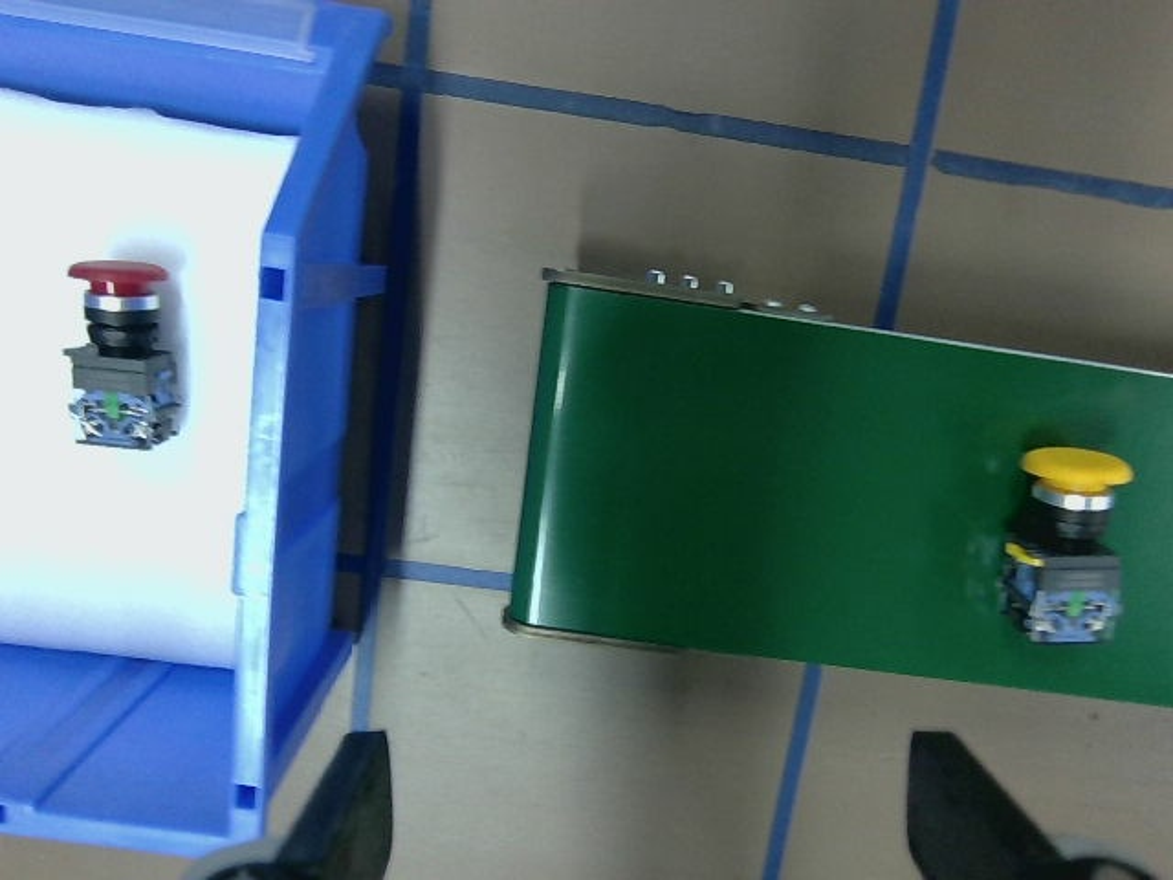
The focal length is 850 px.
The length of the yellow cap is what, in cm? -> 4.3 cm.
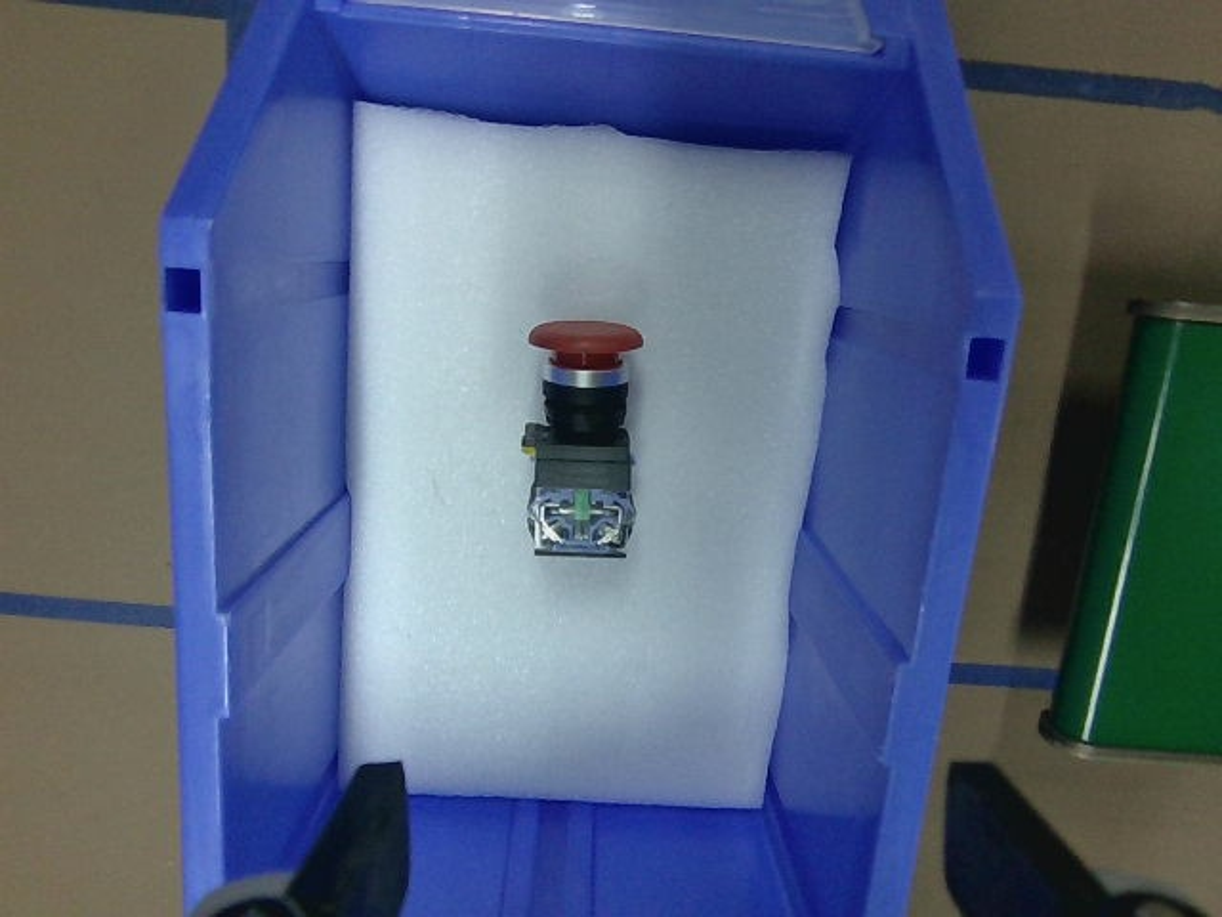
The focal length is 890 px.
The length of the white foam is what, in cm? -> 25.7 cm.
